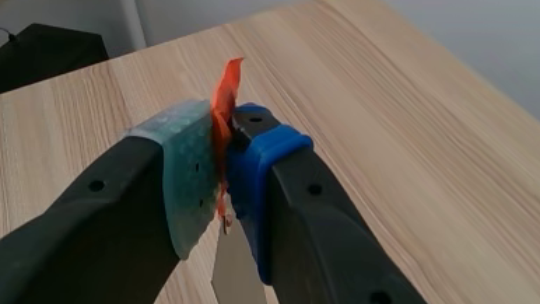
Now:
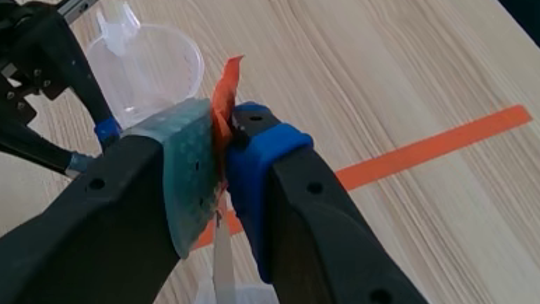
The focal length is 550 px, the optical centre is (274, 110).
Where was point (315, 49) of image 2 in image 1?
out of view
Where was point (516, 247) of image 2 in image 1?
out of view
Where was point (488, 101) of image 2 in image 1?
out of view
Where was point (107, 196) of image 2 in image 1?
on the gripper
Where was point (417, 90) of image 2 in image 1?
out of view
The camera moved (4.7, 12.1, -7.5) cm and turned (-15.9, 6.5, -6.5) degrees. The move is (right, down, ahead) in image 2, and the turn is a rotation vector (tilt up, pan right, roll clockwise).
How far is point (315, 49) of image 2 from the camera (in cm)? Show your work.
In image 1: out of view, so can't triangulate
Depth ≈ 54.6 cm
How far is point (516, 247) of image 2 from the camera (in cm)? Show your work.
In image 1: out of view, so can't triangulate
Depth ≈ 44.6 cm
